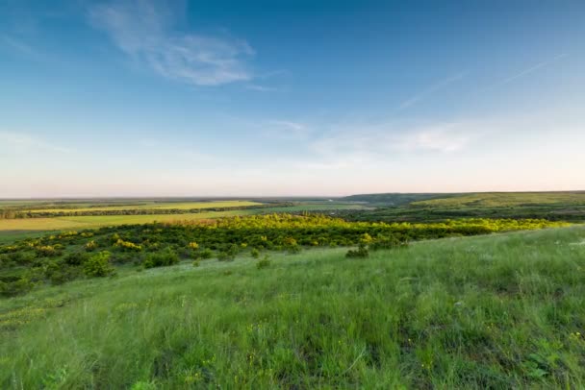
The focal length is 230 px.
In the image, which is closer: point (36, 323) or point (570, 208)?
point (36, 323)

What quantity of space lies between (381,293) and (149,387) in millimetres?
3982

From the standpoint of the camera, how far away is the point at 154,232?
55.8 metres

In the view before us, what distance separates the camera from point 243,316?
13.3ft

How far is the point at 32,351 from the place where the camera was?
3178mm

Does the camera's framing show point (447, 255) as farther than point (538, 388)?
Yes

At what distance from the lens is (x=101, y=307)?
6156 millimetres

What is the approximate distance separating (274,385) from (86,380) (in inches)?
83.7

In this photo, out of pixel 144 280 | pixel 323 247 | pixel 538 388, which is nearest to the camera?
pixel 538 388

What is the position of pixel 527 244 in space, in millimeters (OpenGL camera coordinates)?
(9919, -2089, -9625)

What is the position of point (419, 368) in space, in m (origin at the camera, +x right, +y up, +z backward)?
(1.38, -1.90, -2.50)

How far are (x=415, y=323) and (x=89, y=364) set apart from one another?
420cm

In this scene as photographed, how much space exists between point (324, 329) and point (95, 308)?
6.37 meters

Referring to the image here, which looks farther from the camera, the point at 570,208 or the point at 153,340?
the point at 570,208

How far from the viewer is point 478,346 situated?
2730 millimetres

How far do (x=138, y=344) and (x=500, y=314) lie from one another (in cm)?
522

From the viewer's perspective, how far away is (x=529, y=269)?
5.10 m

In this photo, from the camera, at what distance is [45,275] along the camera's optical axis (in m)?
23.3

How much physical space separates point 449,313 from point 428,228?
2058 inches

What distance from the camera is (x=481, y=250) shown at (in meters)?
8.70

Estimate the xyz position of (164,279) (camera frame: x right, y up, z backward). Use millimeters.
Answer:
(-7425, -4866, -13195)

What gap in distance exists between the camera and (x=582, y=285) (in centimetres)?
396

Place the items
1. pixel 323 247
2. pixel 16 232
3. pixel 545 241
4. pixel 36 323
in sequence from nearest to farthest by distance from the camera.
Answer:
pixel 36 323 < pixel 545 241 < pixel 323 247 < pixel 16 232
